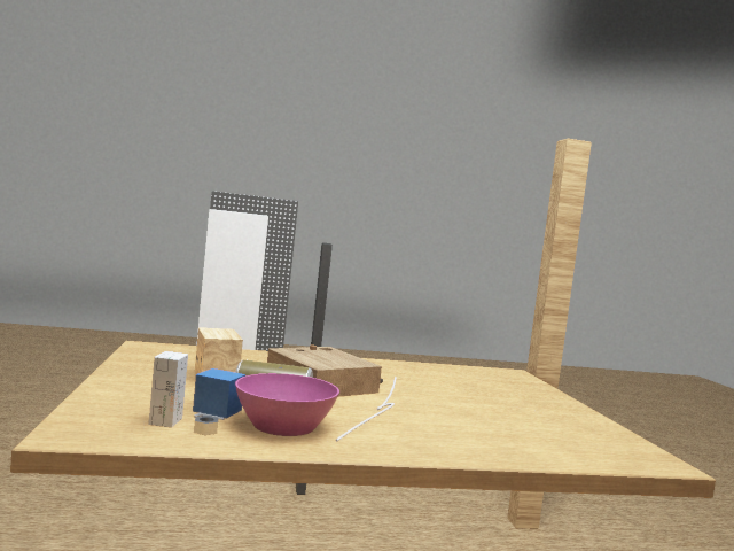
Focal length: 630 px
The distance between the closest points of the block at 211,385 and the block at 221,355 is 108 mm.
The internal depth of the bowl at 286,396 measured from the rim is 53 mm.
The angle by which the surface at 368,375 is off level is 90 degrees.
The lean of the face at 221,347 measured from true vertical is 0 degrees.
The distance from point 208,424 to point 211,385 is 95 mm.
